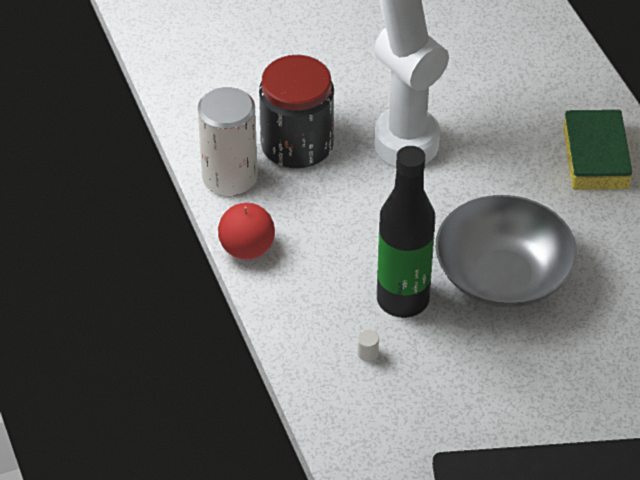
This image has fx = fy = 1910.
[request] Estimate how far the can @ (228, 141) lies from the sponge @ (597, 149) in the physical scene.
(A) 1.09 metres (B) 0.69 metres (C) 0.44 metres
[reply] C
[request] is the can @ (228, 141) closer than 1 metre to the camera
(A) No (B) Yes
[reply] A
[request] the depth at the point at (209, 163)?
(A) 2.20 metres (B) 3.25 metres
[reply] A
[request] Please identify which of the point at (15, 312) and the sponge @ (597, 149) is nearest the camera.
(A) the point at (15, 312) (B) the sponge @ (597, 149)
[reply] B
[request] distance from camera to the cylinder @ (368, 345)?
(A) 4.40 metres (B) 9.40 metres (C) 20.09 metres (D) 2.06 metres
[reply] D
